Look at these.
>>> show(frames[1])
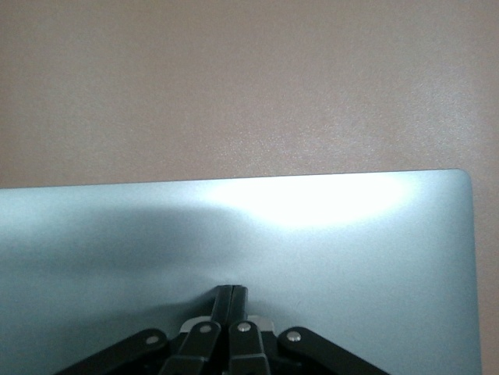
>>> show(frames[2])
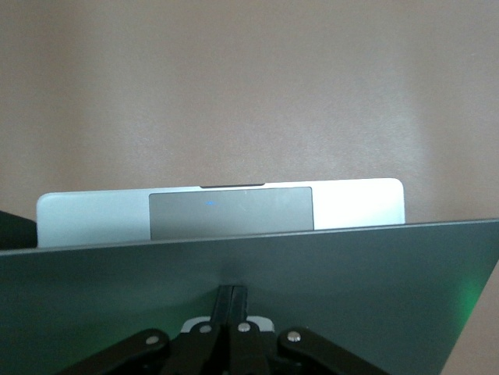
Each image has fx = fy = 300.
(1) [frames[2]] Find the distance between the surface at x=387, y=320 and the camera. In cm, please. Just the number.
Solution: 17.5
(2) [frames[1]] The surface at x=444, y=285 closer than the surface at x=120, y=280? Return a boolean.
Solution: False
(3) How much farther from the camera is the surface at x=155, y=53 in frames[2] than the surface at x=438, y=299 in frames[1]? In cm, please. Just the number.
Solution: 7.2
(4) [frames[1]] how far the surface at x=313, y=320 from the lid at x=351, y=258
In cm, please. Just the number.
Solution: 4.1
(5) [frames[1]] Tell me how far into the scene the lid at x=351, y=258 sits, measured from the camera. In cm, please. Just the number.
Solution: 17.3
